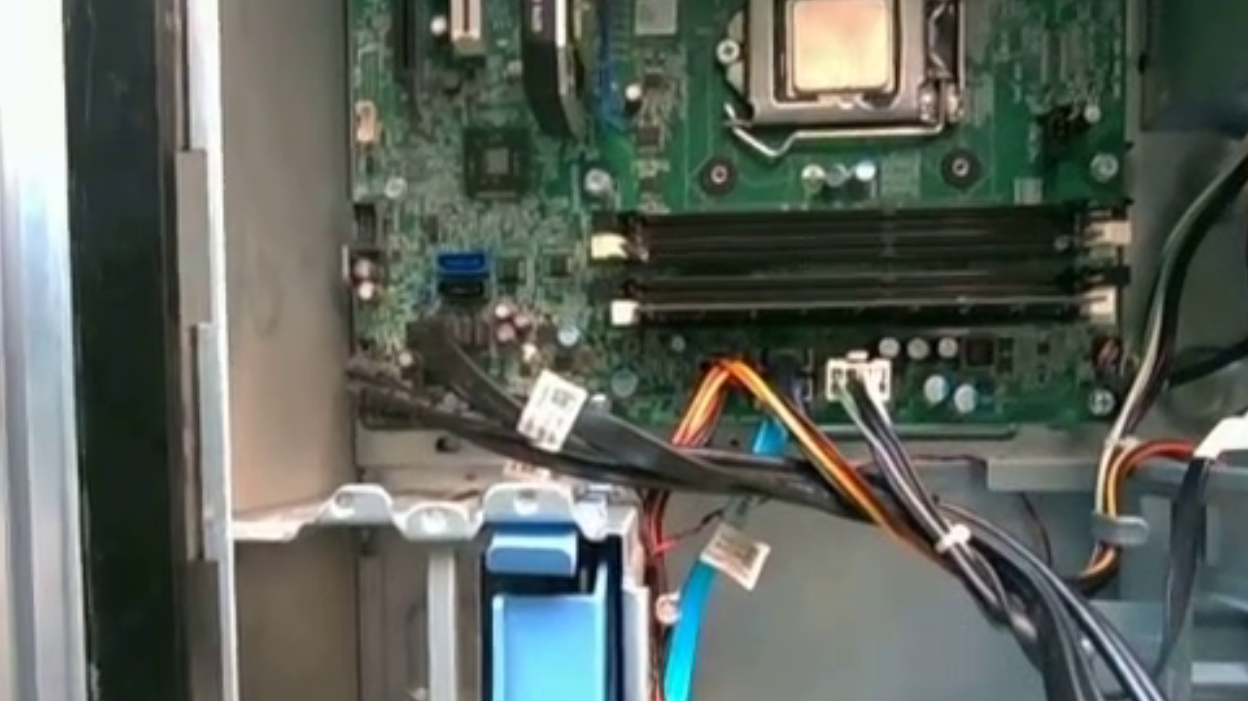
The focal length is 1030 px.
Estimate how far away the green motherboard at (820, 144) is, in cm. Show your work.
Actual span ≈ 24.2 cm
Opposite edges: (354, 144), (1124, 144)
Apparent span = 1124 - 354 = 770 px
Depth = focal length · actual span / apparent span = 1030 · 24.2 / 770 = 32.4 cm
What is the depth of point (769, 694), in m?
0.355
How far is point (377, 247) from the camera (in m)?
0.330
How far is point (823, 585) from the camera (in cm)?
35.1
